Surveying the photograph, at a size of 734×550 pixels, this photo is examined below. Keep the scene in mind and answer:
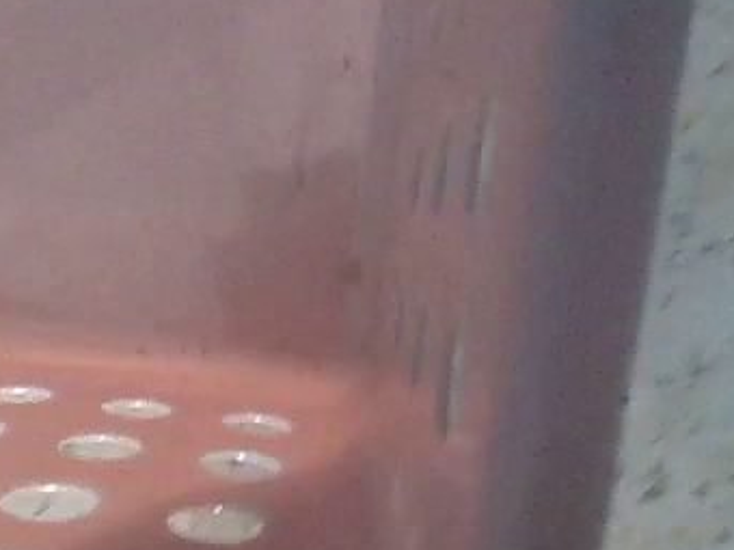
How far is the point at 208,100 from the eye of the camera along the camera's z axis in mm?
121

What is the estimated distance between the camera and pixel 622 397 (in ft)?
0.407

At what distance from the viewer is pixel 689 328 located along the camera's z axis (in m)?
0.124

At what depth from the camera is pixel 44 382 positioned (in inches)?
4.67

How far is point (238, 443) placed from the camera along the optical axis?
11.1 centimetres

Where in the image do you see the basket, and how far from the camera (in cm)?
[70, 160], 12.1 cm

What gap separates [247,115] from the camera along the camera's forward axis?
0.121 meters

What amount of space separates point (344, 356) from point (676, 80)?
2.37 inches

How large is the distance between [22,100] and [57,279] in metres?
0.026

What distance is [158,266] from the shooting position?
122mm

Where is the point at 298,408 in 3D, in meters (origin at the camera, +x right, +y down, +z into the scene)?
(-0.010, 0.020, 0.122)

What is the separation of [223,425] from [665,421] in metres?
0.065

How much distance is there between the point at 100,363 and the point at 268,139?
0.135 ft

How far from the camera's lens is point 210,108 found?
12.1cm

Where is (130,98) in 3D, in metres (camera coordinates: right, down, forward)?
(-0.033, -0.025, 0.121)
